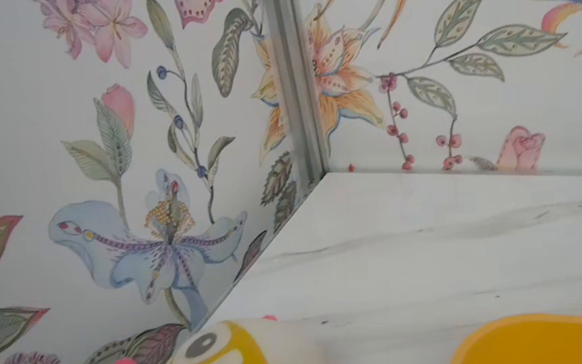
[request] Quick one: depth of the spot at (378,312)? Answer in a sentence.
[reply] The spot at (378,312) lies at roughly 0.375 m from the camera.
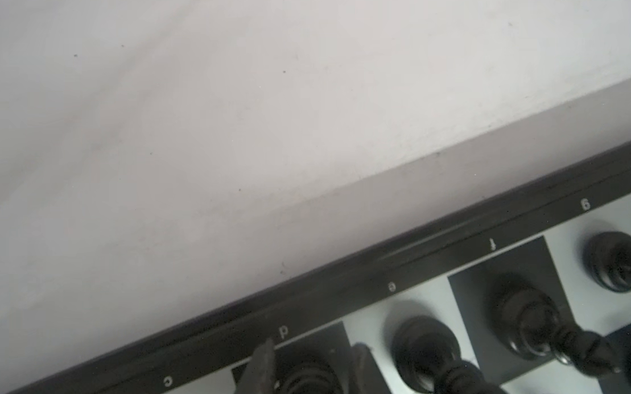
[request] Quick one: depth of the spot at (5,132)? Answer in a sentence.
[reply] The spot at (5,132) lies at roughly 0.131 m from the camera.
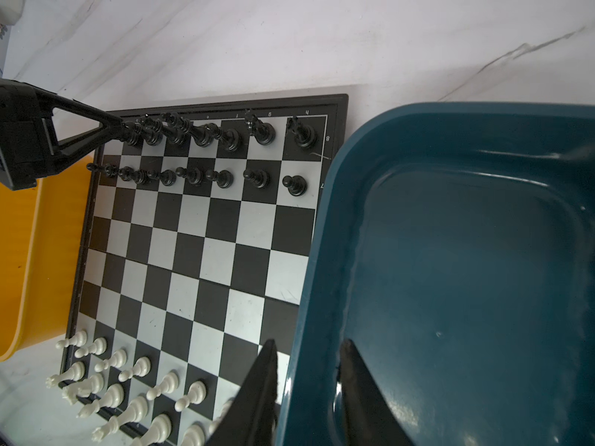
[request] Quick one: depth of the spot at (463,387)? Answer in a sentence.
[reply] The spot at (463,387) lies at roughly 0.165 m from the camera.
